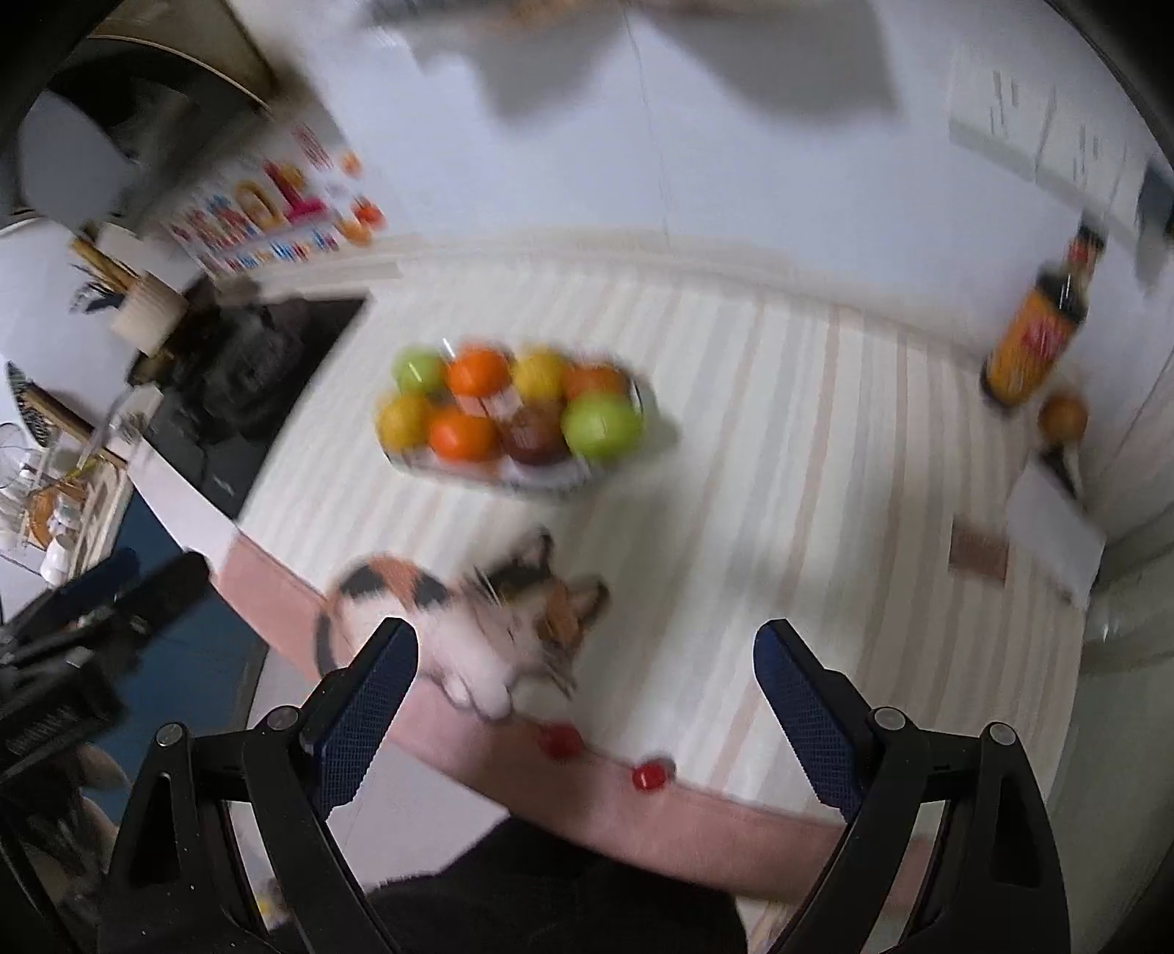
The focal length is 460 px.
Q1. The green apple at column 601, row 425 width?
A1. Around 6.2cm

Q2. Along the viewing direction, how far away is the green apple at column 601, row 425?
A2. Around 33.5cm

